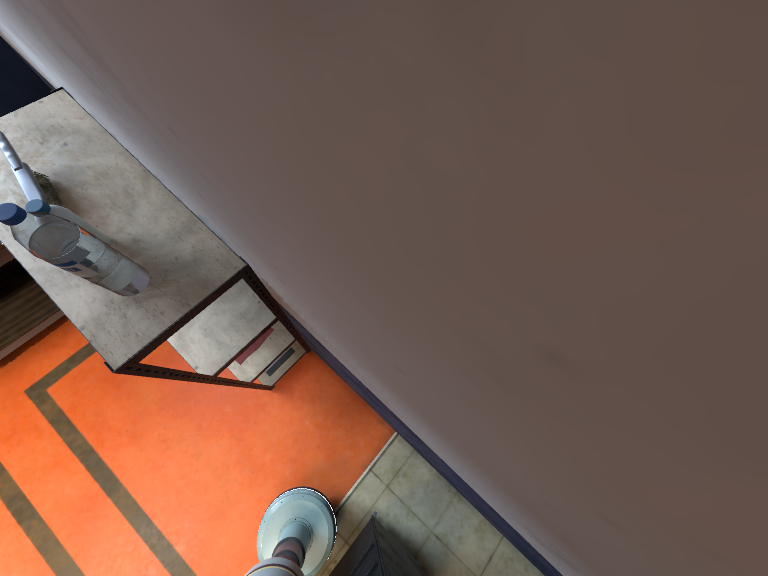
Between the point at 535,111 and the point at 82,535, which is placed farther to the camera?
the point at 82,535

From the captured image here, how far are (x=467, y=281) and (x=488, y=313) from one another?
2.1 centimetres

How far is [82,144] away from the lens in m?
0.925

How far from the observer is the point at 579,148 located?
0.223 ft

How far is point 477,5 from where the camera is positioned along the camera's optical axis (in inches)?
2.46

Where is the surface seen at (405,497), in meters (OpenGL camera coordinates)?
(0.147, -1.435, -2.076)

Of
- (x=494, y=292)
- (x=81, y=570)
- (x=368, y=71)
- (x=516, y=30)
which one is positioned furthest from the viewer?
(x=81, y=570)

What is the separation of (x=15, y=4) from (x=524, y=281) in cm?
84.4

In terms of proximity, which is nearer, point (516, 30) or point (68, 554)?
point (516, 30)

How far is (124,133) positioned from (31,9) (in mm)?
309

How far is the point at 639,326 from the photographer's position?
0.298 ft

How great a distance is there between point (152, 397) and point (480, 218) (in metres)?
2.712

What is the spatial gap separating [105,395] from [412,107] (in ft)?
9.451

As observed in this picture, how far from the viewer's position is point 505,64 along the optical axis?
6.7 centimetres

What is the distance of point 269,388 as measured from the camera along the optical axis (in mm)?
2119

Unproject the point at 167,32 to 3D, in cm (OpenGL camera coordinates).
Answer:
(-12.2, 14.4, -17.1)

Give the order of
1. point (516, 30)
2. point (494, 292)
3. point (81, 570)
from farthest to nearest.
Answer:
point (81, 570) > point (494, 292) > point (516, 30)

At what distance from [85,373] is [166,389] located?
563mm

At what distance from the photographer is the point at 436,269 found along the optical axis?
15.0cm

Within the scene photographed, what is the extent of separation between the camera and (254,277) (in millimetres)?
925

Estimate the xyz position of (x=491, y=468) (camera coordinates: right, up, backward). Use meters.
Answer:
(0.161, -0.270, -0.453)

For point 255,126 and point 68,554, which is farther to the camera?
point 68,554

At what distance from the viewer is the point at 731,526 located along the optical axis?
0.429ft
